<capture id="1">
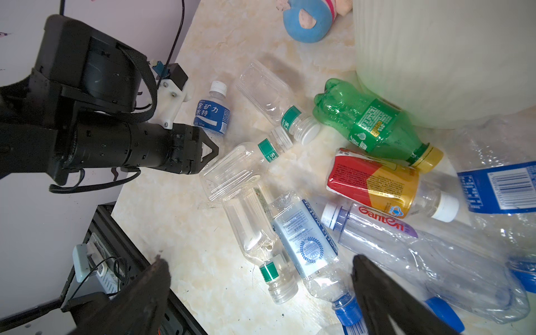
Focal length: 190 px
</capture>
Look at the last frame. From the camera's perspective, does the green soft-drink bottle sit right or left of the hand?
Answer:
right
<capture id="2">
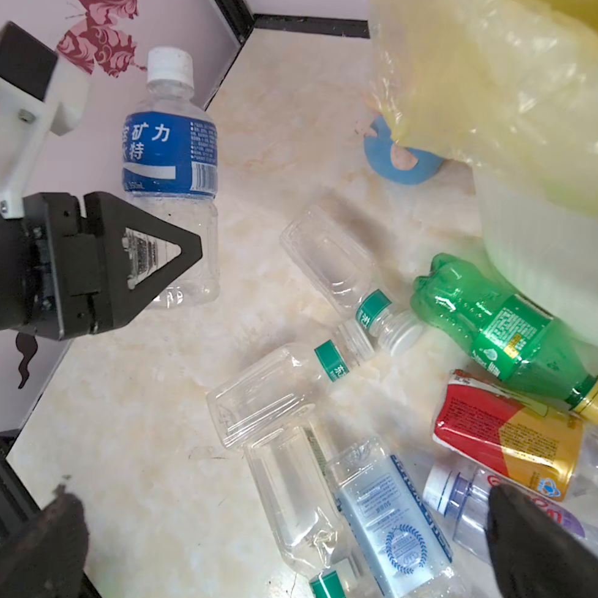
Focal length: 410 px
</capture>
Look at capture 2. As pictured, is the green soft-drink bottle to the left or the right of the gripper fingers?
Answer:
right
